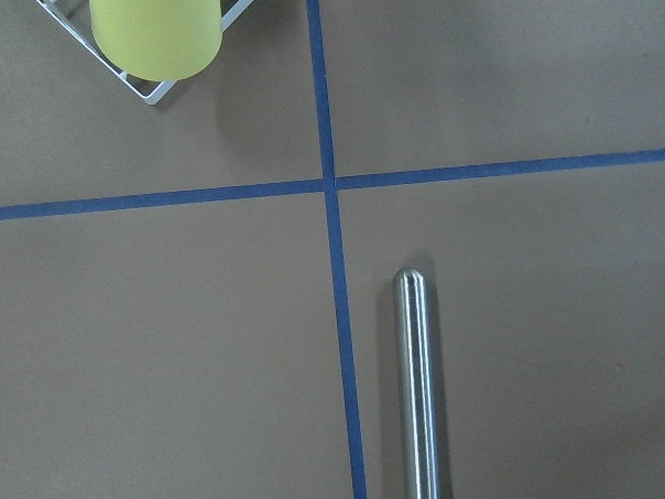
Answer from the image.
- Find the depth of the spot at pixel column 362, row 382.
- About 38.2 cm
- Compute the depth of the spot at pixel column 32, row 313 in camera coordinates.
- About 37.6 cm
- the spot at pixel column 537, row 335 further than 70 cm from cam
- Nope
